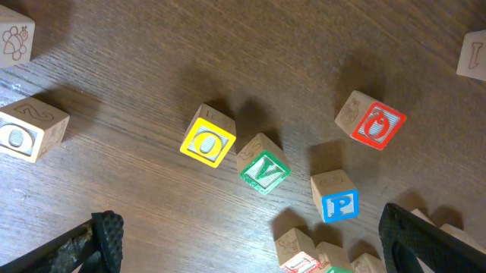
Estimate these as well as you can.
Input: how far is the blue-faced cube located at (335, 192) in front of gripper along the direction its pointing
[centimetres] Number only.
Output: 8.9
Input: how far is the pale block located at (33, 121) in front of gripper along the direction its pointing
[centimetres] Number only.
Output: 7.9
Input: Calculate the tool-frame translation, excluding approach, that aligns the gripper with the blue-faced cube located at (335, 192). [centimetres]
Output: right by 7.5, then down by 5.6
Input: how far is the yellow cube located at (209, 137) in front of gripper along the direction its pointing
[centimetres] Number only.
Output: 8.2
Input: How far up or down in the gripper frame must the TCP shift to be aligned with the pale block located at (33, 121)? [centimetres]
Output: up by 1.0
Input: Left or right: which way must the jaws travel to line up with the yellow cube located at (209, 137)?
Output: left
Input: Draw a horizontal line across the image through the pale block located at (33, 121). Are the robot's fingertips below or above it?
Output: below
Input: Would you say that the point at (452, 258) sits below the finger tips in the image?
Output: yes
